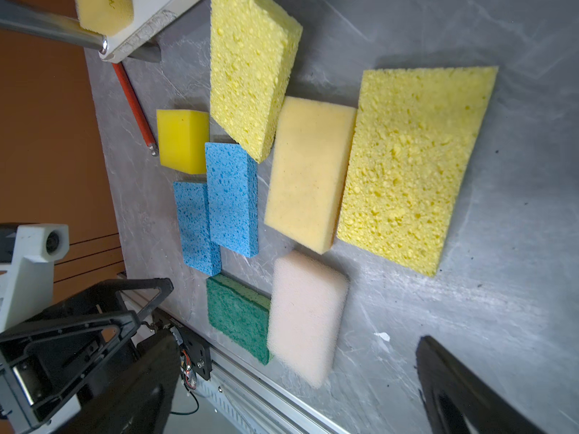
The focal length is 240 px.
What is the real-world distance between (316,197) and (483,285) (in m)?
0.13

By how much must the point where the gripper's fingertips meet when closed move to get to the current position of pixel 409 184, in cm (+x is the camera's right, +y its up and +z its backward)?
(7.9, 6.9, -6.7)

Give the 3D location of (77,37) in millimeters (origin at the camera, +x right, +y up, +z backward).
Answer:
(-239, 190, -278)

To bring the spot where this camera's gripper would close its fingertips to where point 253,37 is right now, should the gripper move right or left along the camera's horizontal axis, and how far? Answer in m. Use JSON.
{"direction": "left", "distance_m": 0.027}

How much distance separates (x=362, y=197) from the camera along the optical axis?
0.609ft

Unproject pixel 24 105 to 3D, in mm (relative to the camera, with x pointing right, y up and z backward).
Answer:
(-530, 211, -499)

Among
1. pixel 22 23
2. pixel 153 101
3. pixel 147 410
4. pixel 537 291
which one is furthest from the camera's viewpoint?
pixel 153 101

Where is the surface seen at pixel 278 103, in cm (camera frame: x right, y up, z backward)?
(-0.9, 8.9, -20.2)

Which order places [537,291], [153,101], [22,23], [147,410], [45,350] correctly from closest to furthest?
[147,410] < [537,291] < [45,350] < [22,23] < [153,101]

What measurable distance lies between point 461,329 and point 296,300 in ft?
0.44

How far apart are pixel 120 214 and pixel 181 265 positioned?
26.1cm

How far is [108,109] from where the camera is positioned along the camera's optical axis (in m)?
0.50

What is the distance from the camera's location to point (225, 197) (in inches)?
11.47

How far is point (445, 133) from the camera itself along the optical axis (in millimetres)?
143

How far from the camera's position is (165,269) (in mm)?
474

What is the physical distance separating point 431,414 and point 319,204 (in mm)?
143

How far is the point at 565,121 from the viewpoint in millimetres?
123

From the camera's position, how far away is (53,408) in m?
0.18

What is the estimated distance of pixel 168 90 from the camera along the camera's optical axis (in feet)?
1.15

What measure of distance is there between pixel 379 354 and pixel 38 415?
258mm

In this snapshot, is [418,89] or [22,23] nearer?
[418,89]

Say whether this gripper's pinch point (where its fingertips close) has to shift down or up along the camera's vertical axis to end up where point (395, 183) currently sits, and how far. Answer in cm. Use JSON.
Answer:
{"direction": "up", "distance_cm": 7.0}

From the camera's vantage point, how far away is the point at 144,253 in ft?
1.73

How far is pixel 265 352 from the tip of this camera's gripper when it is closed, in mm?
227

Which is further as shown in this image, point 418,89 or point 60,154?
point 60,154

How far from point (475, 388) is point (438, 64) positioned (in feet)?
0.55

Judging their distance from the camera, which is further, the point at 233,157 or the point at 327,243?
the point at 233,157
